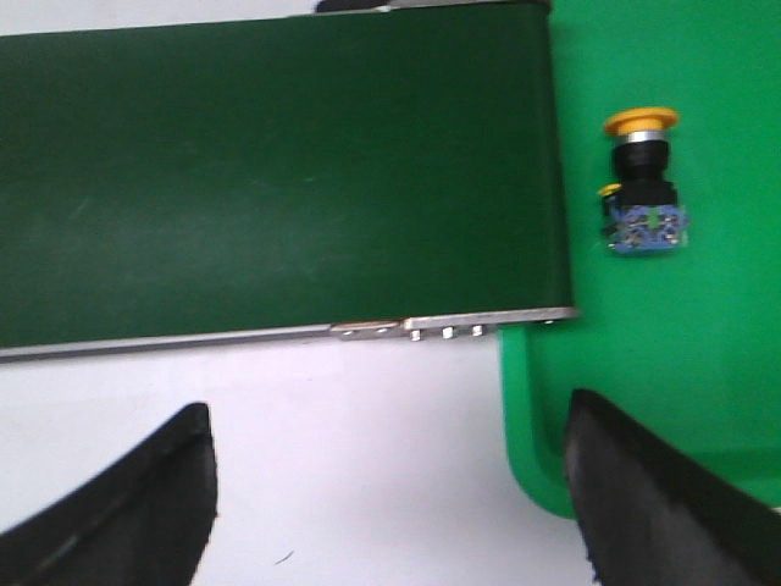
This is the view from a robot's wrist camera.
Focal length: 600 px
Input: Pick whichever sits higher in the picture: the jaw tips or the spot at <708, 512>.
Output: In the picture, the jaw tips appear higher than the spot at <708, 512>.
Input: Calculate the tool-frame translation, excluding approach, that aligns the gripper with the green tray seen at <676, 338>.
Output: It's 15.5 cm right and 7.7 cm down in the gripper's frame.
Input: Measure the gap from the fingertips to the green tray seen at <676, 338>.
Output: 26.8 cm in a straight line.
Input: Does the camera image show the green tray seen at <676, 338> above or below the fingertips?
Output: The green tray seen at <676, 338> appears above the fingertips in the camera image.
